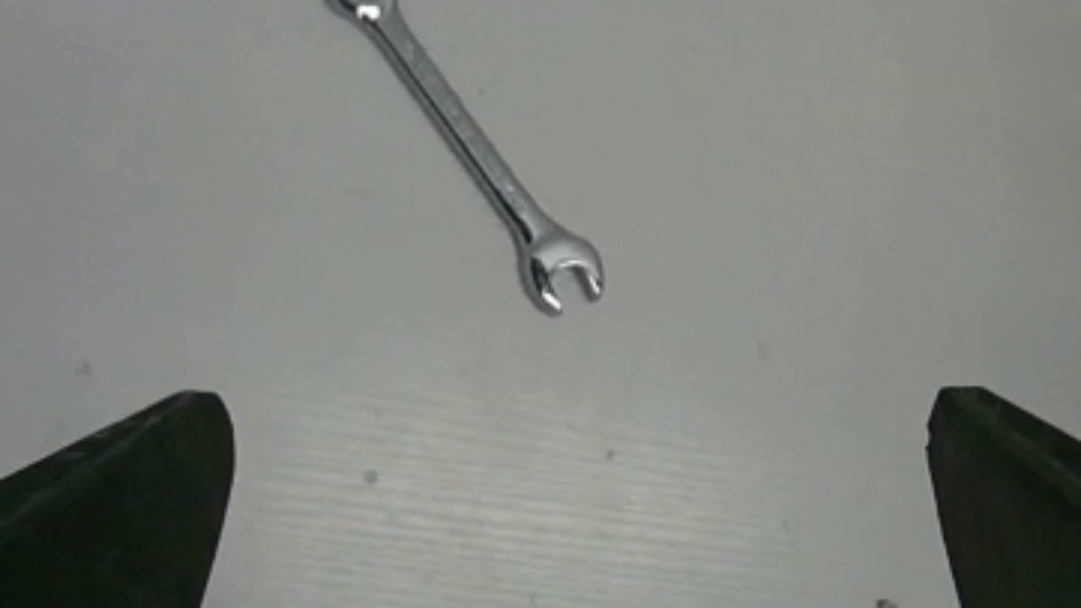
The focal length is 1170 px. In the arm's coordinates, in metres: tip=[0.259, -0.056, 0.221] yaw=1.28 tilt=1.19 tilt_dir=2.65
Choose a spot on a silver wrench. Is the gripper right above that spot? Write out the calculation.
Silver wrench: pixel (369, 4)
Where the gripper would land: (285, 510)
Error right in the picture ≈ 0.015 m
Error up in the picture ≈ 0.159 m
Picture right, in the arm's axes = (cos(yaw), sin(yaw)) = (cos(1.28), sin(1.28)) = (0.287, 0.958)
Picture up, in the arm's axes = (-sin(yaw), cos(yaw)) = (-0.958, 0.287)
Move = error right × picture right + error up × picture up = 0.015 × (0.287, 0.958) + 0.159 × (-0.958, 0.287) = (-0.148, 0.060) m
Target = tip + move = (0.259, -0.056) + (-0.148, 0.060) = (0.111, 0.004) m
Distance to move = √((-0.148)² + 0.060²) = 0.160 m
Lined up (within 0.02 m)? 0.160 ≥ 0.02, so no
